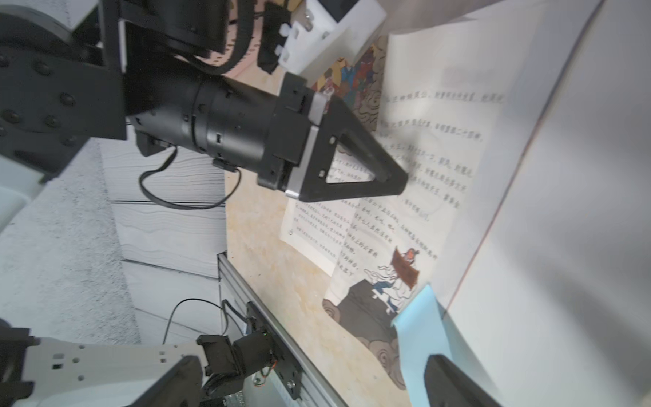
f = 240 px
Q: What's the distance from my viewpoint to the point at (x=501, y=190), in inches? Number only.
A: 6.3
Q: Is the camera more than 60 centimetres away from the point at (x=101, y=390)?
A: no
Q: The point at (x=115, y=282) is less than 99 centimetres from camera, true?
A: yes
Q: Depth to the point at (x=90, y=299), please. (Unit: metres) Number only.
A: 0.503
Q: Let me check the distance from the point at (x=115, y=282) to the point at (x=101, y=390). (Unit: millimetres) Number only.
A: 375
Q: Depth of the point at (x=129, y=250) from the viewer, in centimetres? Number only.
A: 53.1
